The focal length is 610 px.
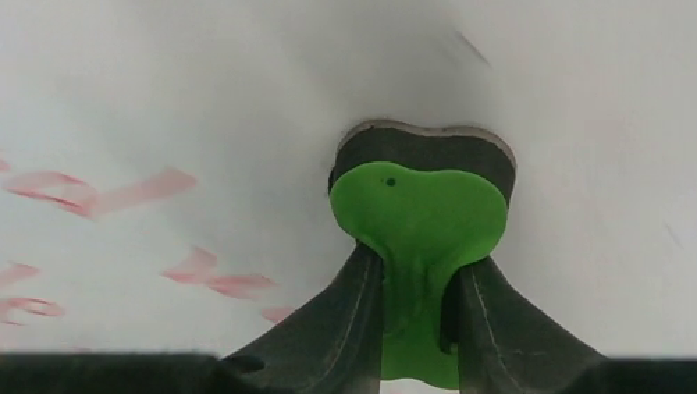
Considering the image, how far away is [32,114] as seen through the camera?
0.147m

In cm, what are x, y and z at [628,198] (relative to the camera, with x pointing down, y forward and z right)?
(0.0, 13.2, 6.4)

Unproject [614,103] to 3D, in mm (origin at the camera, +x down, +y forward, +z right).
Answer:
(-19, 117, 54)

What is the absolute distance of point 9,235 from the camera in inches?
7.17

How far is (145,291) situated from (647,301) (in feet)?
0.470

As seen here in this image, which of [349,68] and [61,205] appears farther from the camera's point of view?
[61,205]

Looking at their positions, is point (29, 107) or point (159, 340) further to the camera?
point (159, 340)

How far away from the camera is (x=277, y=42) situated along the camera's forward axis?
121 mm

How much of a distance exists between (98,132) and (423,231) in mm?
80

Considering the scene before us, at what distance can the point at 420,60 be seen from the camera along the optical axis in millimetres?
117

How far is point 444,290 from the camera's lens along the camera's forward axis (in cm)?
12.3

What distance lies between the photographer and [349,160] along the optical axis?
0.398 ft

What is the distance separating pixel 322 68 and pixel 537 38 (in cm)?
4.3

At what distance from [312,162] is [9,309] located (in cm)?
13.1

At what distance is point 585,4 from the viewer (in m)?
0.104

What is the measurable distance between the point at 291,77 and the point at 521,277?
0.078 metres

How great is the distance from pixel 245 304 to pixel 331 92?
3.22 inches

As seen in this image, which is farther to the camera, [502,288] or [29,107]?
[29,107]

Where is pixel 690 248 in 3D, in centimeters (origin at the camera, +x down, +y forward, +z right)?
(1.3, 13.8, 8.3)

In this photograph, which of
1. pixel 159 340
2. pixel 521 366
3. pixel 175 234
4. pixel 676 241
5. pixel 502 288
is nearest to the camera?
pixel 521 366

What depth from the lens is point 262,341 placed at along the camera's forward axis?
0.087 metres

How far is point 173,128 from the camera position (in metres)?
0.142

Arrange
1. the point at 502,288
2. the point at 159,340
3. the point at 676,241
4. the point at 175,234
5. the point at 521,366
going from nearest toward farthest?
the point at 521,366
the point at 502,288
the point at 676,241
the point at 175,234
the point at 159,340
